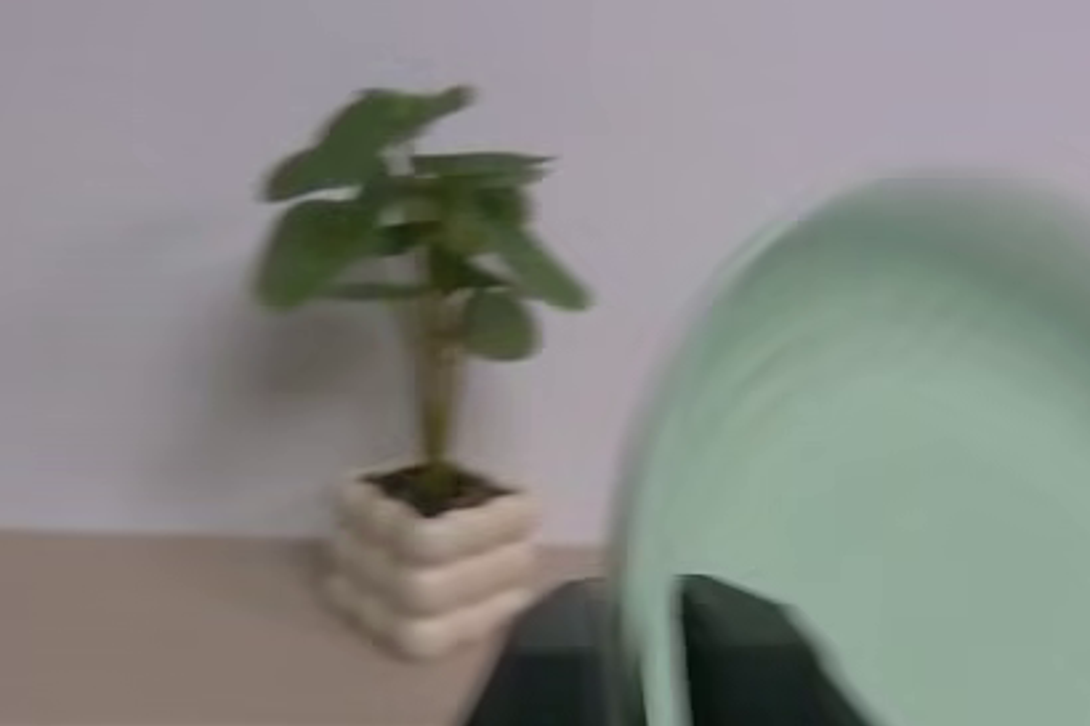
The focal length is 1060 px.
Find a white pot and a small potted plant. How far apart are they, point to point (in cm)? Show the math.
White pot: at (421, 583), depth ~ 51.9 cm
Small potted plant: at (397, 227), depth ~ 50.0 cm
Gap across the image ~ 17.1 cm
Depth gap = 51.9 - 50.0 = 1.9 cm
Distance = sqrt(gap across the image**2 + depth gap**2) = sqrt(17.1**2 + 1.9**2) = 17.2 cm
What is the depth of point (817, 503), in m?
0.147
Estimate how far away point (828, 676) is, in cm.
7.9
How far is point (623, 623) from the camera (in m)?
0.088
